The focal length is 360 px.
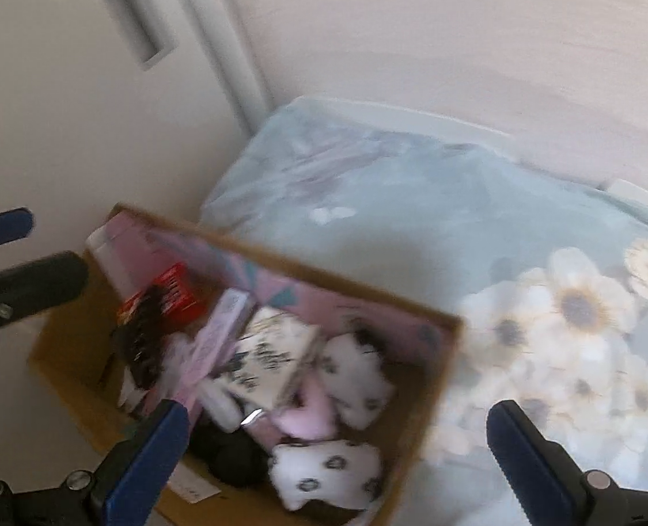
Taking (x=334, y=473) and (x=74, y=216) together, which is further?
(x=74, y=216)

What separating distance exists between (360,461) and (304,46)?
0.404 meters

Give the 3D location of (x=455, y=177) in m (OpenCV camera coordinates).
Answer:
(0.135, -0.091, 0.345)

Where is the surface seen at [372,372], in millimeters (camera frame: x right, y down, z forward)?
(31, 68, 214)

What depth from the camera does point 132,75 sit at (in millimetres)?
285

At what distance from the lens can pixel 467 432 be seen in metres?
0.228

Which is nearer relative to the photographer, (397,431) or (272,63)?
(397,431)

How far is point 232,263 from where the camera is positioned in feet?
0.817

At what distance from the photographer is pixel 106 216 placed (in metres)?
0.301

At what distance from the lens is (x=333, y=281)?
7.74 inches

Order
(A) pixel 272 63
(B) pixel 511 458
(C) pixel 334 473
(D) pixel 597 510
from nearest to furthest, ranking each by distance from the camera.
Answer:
(D) pixel 597 510 → (B) pixel 511 458 → (C) pixel 334 473 → (A) pixel 272 63

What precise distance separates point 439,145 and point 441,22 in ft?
0.475

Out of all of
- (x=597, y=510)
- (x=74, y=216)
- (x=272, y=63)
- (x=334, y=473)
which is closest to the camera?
(x=597, y=510)

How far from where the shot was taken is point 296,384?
0.211 m

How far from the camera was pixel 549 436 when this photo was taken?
0.202 m

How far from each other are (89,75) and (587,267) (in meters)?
0.498

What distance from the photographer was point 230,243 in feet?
0.740

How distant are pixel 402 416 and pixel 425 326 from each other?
95 millimetres

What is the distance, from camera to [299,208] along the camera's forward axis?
1.223 ft

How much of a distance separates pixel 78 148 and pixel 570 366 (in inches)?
18.63

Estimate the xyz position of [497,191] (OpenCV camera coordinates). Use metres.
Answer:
(0.175, -0.076, 0.326)

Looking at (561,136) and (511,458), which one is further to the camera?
(561,136)

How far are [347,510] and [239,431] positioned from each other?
0.092m
